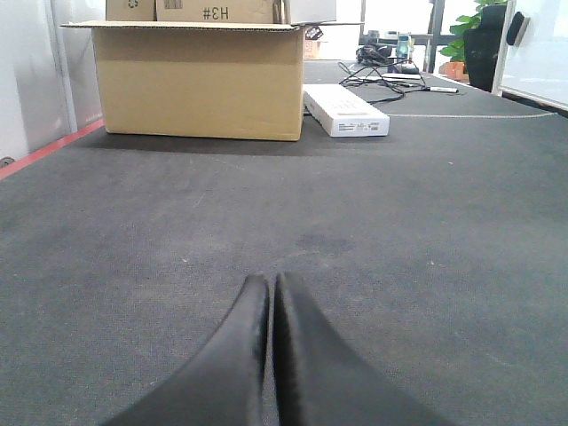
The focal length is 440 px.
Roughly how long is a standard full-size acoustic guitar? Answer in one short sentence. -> A standard full-size acoustic guitar is about one metre long.
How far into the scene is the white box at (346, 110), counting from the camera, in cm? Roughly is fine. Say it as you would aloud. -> one hundred ten centimetres
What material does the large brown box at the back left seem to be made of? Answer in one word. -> Cardboard
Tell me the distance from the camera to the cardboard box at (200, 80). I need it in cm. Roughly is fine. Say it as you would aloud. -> ninety-six centimetres
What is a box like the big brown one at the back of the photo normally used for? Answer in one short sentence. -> It is normally used for storing or shipping things.
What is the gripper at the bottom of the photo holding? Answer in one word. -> Nothing
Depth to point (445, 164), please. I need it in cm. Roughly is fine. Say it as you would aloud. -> eighty-four centimetres
